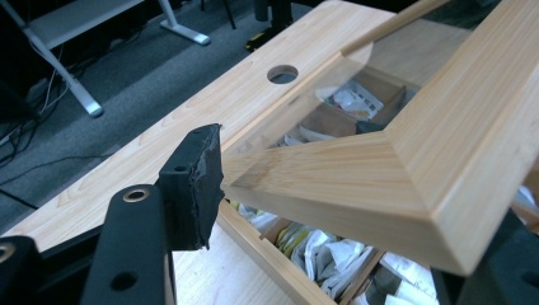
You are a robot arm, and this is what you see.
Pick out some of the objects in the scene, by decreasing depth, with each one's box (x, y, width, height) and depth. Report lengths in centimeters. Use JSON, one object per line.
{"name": "white table leg", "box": [159, 0, 52, 46], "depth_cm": 187.4}
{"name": "white table leg", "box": [23, 28, 80, 89], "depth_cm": 146.6}
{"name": "wooden compartment box", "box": [220, 67, 198, 238], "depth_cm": 29.6}

